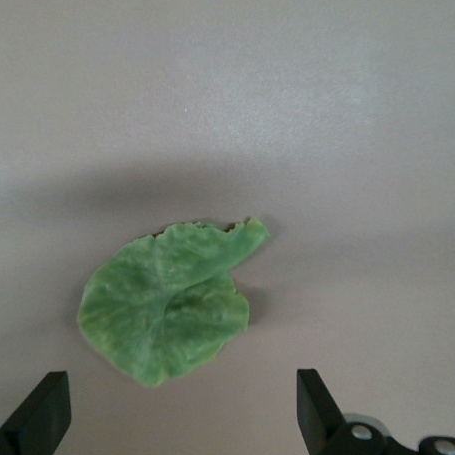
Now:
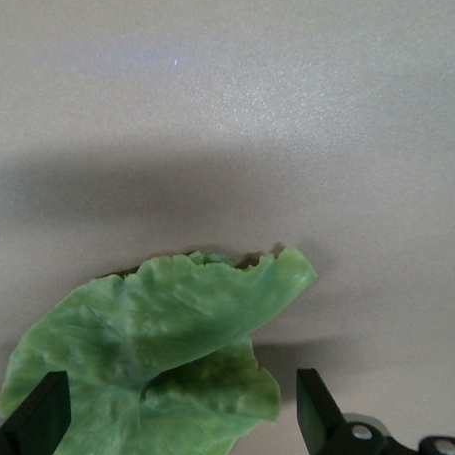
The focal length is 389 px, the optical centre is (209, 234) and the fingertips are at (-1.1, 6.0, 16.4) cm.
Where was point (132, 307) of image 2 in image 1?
[161, 253]
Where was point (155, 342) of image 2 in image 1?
[174, 274]
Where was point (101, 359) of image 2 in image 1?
[140, 287]
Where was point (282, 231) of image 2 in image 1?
[250, 209]
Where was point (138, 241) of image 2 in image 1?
[163, 216]
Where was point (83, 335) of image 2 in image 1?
[129, 273]
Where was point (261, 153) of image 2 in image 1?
[236, 163]
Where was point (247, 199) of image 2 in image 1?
[228, 190]
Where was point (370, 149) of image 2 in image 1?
[302, 160]
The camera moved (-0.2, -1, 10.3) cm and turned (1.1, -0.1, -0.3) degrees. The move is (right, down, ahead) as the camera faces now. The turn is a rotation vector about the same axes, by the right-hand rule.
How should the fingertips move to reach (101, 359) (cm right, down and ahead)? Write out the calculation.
Match in image 1: (140, 287)
Lens distortion: small
Without the rotation = (140, 287) rotated by (-1.1, 0.1, 0.3) degrees = (140, 294)
Parallax in y = 294 - 359 = -65 px
Pixels from centre = 294 - 234 = 60 px
Depth = (focal length × move down - pixels from centre × move ahead) / parallax = (389 × (-1) - 60 × 10.3) / (-65) = (-389 - 618) / (-65) = -1007 / (-65) = 15.5 cm
Right of the camera = (x - centre x) × depth / focal length = (101 - 209) × 15.5 / 389 = -4.3 cm
Down from the camera = (y - centre y) × depth / focal length = (359 - 234) × 15.5 / 389 = 5.0 cm
From the fingertips = (right, down, depth) - fingertips = (-4.3, 5.0, 15.5) - (-1.1, 6.0, 16.4) = (-3.2, -1.0, -0.9) cm
Would closing now pinch that exact spot? maybe
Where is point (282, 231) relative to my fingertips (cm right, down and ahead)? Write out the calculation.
Match in image 1: (250, 209)
Lens distortion: small
Without the rotation = (250, 209) rotated by (-1.1, 0.1, 0.3) degrees = (251, 217)
Parallax in x = 251 - 282 = -31 px
Pixels from centre = 251 - 209 = 42 px
Depth = (focal length × move right - pixels from centre × move ahead) / parallax = (389 × (-0.2) - 42 × 10.3) / (-31) = (-77.8 - 432.6) / (-31) = -510.4 / (-31) = 16.5 cm
Right of the camera = (x - centre x) × depth / focal length = (282 - 209) × 16.5 / 389 = 3.1 cm
Down from the camera = (y - centre y) × depth / focal length = (231 - 234) × 16.5 / 389 = -0.1 cm
From the fingertips = (right, down, depth) - fingertips = (3.1, -0.1, 16.5) - (-1.1, 6.0, 16.4) = (4.2, -6.1, 0.1) cm
Would closing now pinch that exact spot? no
